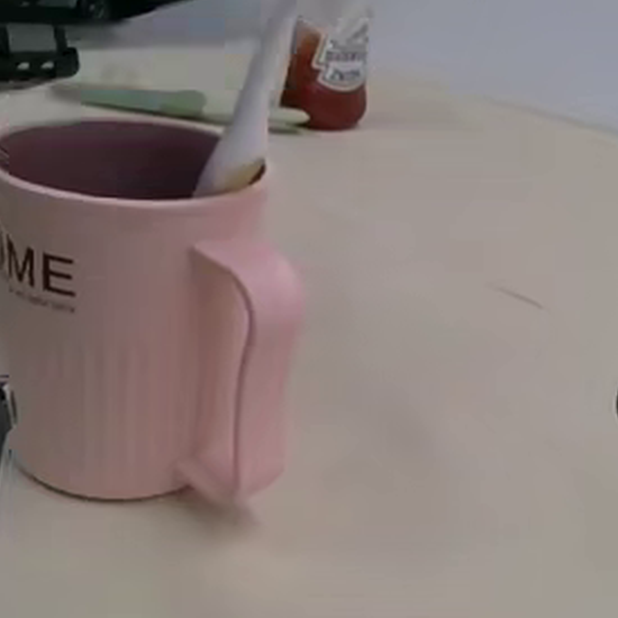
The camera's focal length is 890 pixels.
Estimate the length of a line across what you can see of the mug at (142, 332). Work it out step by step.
True size: about 11.5 cm
Edge pixels: (142, 122), (142, 497)
Size in pixels = 497 - 122 = 375 px
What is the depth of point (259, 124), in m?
0.231
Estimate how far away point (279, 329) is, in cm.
22.3
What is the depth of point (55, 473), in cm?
26.1
